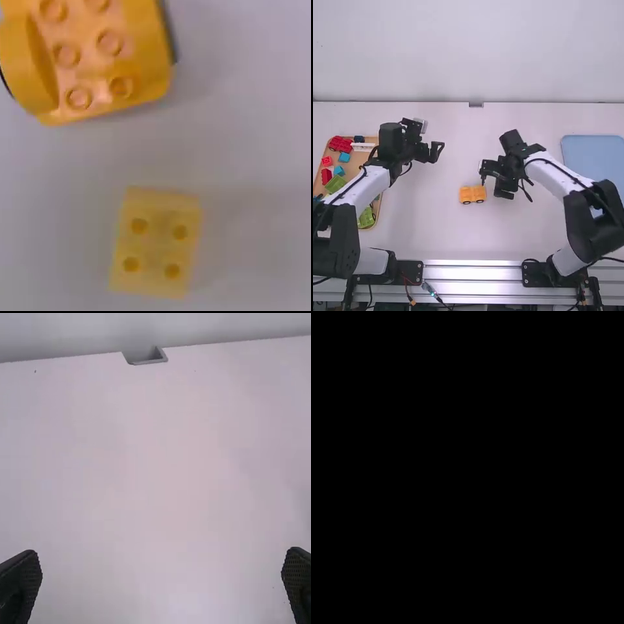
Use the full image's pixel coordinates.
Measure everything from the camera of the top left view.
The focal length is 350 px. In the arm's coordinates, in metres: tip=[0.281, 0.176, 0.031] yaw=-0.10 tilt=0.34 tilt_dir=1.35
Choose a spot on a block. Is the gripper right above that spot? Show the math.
Block: at (154, 243)
Going straight down, the gripper lands at: (154, 213)
Error right in the image ≈ -0.001 m
Error up in the image ≈ -0.013 m
Image right, in the arm's axes = (cos(yaw), sin(yaw)) = (cos(-0.10), sin(-0.10)) = (0.995, -0.100)
Image up, in the arm's axes = (-sin(yaw), cos(yaw)) = (0.100, 0.995)
Move = error right · image right + error up · image up = -0.001 · (0.995, -0.100) + (-0.013) · (0.100, 0.995) = (-0.002, -0.013) m
Goal = tip + move = (0.281, 0.176) + (-0.002, -0.013) = (0.279, 0.163) m
Length of the move = √((-0.002)² + (-0.013)²) = 0.013 m
Lined up (within 0.02 m)? 0.013 < 0.02, so yes
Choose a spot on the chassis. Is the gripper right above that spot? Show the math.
Chassis: at (74, 38)
Going straight down, the gripper lands at: (154, 213)
Error right in the image ≈ -0.028 m
Error up in the image ≈ 0.067 m
Image right, in the arm's axes = (cos(yaw), sin(yaw)) = (cos(-0.10), sin(-0.10)) = (0.995, -0.100)
Image up, in the arm's axes = (-sin(yaw), cos(yaw)) = (0.100, 0.995)
Move = error right · image right + error up · image up = -0.028 · (0.995, -0.100) + 0.067 · (0.100, 0.995) = (-0.021, 0.069) m
Goal = tip + move = (0.281, 0.176) + (-0.021, 0.069) = (0.260, 0.245) m
Length of the move = √((-0.021)² + 0.069²) = 0.072 m
Lined up (within 0.02 m)? 0.072 ≥ 0.02, so no
